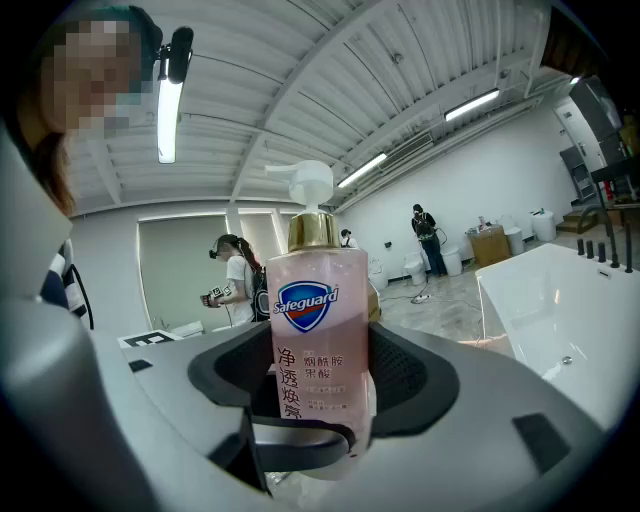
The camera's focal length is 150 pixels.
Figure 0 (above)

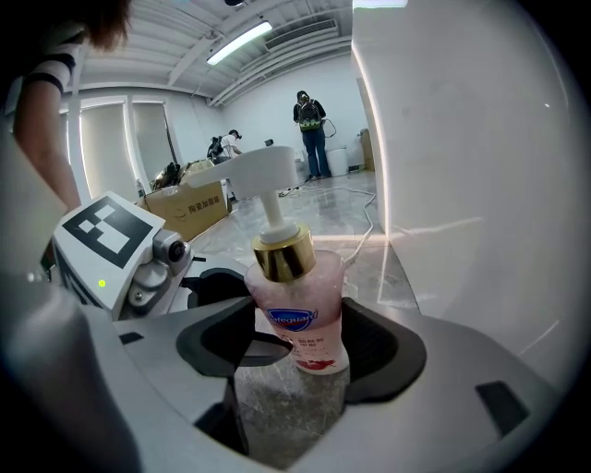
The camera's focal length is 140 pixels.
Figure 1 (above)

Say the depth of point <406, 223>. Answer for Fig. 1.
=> about 0.23 m
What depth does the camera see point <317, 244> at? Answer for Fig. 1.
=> about 0.45 m
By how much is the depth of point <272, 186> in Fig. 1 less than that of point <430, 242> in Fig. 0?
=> 2.53 m
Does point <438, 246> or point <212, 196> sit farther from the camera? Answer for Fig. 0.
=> point <438, 246>
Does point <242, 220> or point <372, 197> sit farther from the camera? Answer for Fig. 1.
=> point <242, 220>
